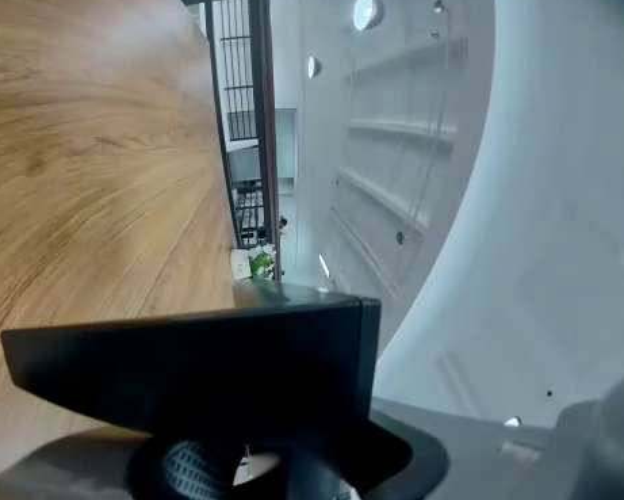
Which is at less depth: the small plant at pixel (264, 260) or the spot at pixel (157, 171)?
The spot at pixel (157, 171)
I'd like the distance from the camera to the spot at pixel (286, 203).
About 6.89 m
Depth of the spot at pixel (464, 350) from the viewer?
About 2.35 m
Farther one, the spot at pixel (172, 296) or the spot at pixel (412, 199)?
The spot at pixel (412, 199)
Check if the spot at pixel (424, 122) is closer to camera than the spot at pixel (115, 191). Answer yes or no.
No
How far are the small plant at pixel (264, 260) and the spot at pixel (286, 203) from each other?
About 6.35 m
